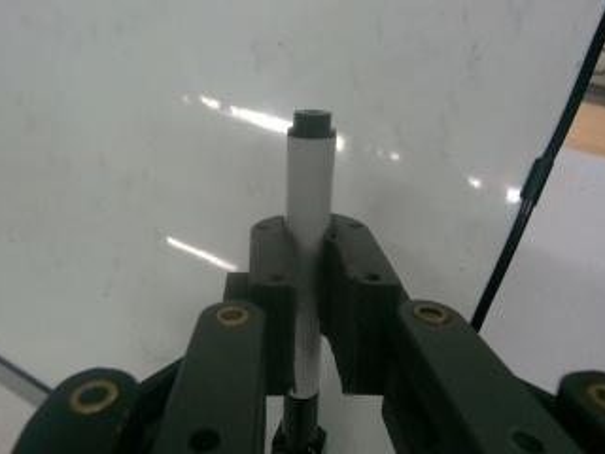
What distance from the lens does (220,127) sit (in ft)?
0.48

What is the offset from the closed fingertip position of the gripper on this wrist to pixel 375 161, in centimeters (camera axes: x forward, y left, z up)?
(2.2, -2.4, 2.9)

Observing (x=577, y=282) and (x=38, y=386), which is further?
(x=577, y=282)

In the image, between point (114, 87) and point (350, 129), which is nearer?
point (350, 129)

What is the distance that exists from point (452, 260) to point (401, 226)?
0.02 meters

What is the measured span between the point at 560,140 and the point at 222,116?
106 mm

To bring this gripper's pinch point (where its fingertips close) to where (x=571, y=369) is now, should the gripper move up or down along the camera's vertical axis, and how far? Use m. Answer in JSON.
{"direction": "down", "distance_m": 0.063}

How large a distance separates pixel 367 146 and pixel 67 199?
122 millimetres

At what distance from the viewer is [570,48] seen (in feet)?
0.40

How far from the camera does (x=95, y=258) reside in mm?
158

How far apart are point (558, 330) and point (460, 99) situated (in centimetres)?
16.4

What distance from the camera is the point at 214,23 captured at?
0.482 feet

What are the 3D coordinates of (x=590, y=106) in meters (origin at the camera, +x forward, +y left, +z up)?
(0.385, -0.255, 0.107)

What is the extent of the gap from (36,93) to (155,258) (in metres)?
0.09

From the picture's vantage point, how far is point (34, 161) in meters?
0.17

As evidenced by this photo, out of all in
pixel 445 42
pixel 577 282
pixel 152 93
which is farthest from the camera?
pixel 577 282

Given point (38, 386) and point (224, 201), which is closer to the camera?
point (224, 201)

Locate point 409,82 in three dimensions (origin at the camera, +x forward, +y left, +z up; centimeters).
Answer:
(13.2, -3.3, 4.6)

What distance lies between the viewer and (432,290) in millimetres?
131

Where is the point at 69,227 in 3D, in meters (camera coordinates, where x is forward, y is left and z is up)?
(0.161, 0.096, 0.000)

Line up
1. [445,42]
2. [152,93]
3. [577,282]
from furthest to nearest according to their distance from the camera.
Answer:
1. [577,282]
2. [152,93]
3. [445,42]

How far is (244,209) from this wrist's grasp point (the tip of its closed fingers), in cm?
4.0

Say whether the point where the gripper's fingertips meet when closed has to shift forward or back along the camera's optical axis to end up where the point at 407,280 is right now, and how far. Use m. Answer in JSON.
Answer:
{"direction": "forward", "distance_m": 0.020}

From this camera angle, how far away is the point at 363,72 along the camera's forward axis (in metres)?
0.14

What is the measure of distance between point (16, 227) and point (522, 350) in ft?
0.83

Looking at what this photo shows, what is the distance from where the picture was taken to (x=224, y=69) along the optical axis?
5.75 inches

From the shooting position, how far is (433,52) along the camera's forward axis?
0.13 meters
